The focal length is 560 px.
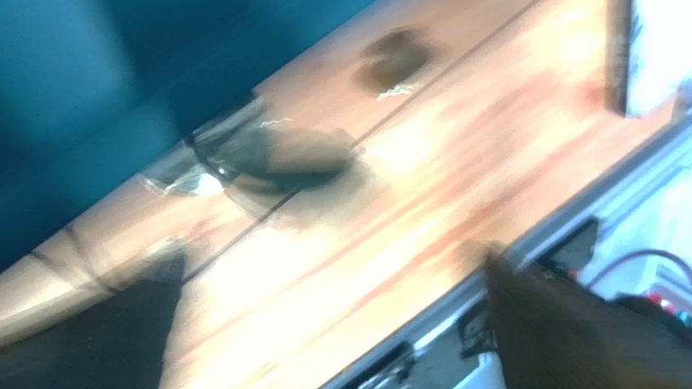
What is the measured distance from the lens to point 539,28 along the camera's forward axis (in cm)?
39.4

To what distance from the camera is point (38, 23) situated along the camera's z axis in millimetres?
207

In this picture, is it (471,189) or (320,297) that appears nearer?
(320,297)

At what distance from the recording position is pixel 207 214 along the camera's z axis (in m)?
0.299

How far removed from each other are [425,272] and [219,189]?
0.218 metres

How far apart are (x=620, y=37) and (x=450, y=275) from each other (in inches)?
9.30

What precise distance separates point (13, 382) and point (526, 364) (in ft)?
0.306

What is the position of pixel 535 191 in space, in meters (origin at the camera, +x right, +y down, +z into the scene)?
(0.168, -0.003, 0.503)

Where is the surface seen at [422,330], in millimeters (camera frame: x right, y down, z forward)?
(67, 120, 500)

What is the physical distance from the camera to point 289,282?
0.364m

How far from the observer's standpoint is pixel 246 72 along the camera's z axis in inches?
10.67

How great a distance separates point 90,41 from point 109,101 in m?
0.027

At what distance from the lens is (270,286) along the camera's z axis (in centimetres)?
35.5

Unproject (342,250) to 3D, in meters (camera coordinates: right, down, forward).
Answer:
(-0.003, 0.037, 0.380)

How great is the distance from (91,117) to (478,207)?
12.27 inches

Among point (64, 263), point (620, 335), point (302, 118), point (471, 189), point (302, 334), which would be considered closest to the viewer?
point (620, 335)

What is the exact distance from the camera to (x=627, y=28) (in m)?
0.434

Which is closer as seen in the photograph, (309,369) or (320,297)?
(320,297)

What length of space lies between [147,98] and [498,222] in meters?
0.336

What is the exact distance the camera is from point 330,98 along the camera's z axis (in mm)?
311

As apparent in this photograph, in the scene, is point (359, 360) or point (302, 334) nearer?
point (302, 334)

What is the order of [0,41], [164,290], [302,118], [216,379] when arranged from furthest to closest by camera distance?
[216,379], [302,118], [0,41], [164,290]

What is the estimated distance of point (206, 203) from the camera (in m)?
0.295
